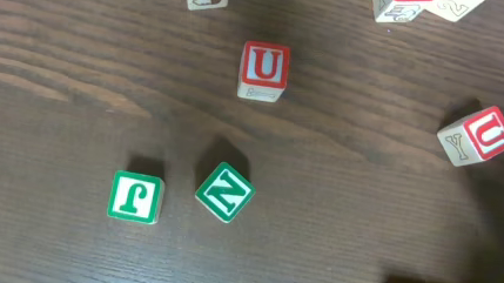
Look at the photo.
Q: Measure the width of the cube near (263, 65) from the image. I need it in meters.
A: 0.031m
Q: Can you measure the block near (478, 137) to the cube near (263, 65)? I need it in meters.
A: 0.156m
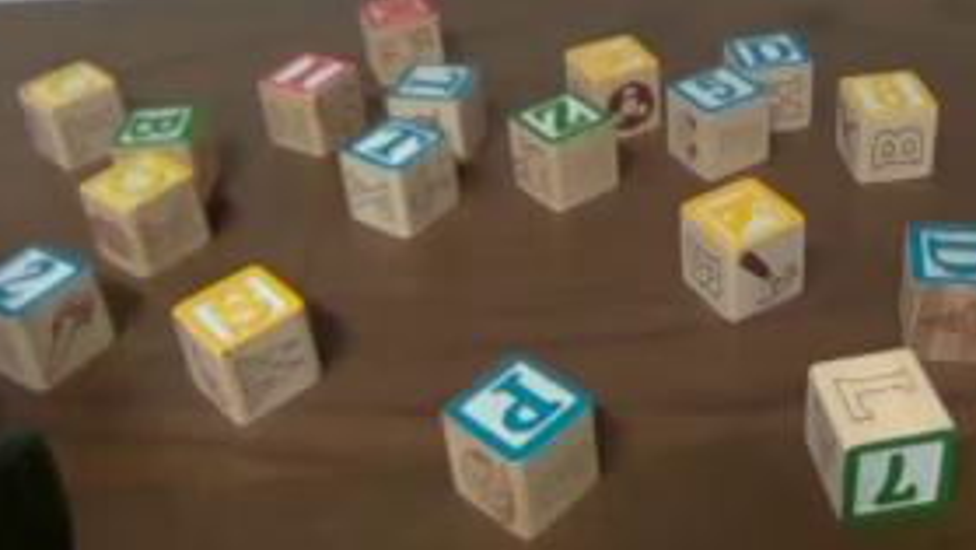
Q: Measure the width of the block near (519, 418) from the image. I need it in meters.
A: 0.042m
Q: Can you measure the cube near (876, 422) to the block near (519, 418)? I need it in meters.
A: 0.092m
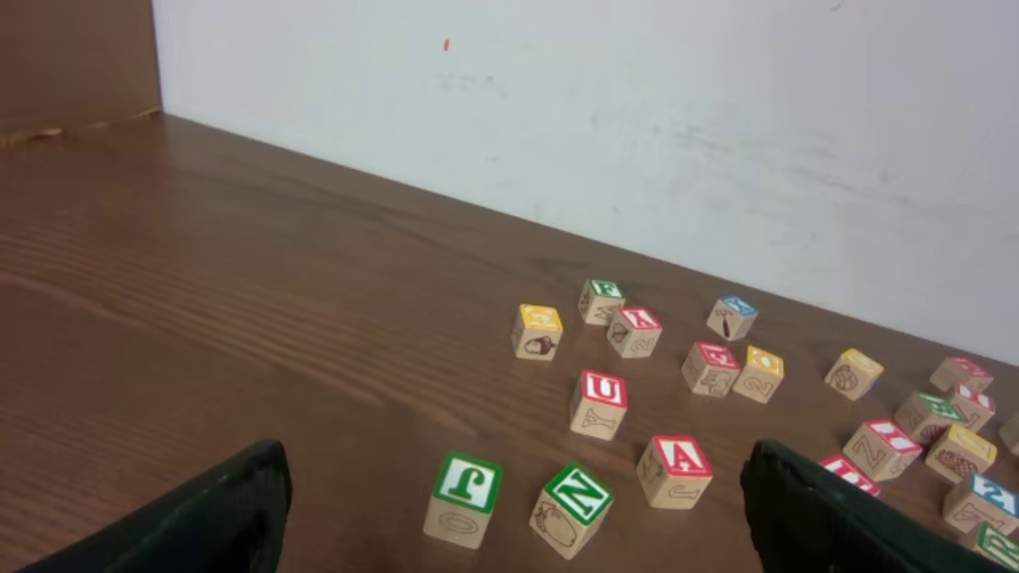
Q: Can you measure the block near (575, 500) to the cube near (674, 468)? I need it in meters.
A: 0.069m
